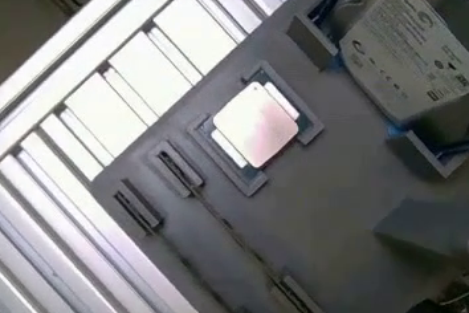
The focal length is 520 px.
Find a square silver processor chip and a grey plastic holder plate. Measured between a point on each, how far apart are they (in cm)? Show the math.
Square silver processor chip: at (252, 121), depth ≈ 31.9 cm
Grey plastic holder plate: at (317, 203), depth ≈ 33.1 cm
Difference in the image plane ≈ 6.6 cm
Depth difference = 33.1 - 31.9 = 1.2 cm
Straight-line distance = √(difference in the image plane² + depth difference²) = √(6.6² + 1.2²) = 6.7 cm
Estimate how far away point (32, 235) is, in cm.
34.7
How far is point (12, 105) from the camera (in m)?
0.346
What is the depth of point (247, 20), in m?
0.339
